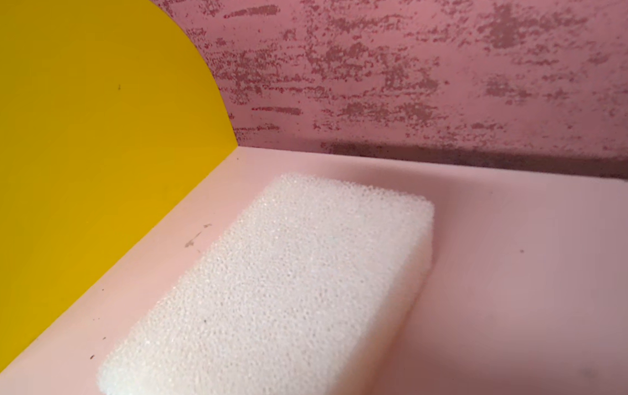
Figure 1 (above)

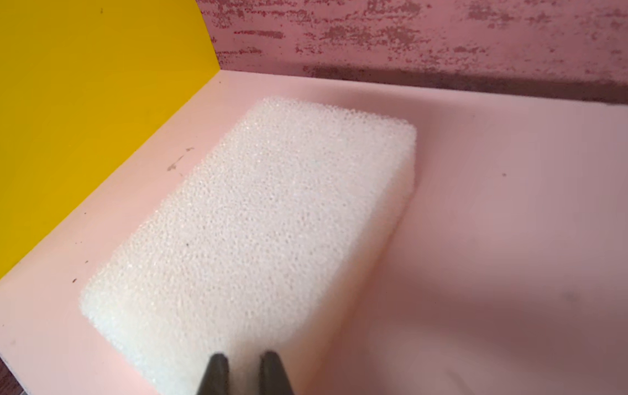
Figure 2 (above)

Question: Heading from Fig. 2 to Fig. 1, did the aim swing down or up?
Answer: up

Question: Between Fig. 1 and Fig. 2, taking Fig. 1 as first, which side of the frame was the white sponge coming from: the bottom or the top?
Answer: the bottom

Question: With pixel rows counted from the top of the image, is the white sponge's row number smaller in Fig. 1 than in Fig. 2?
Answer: no

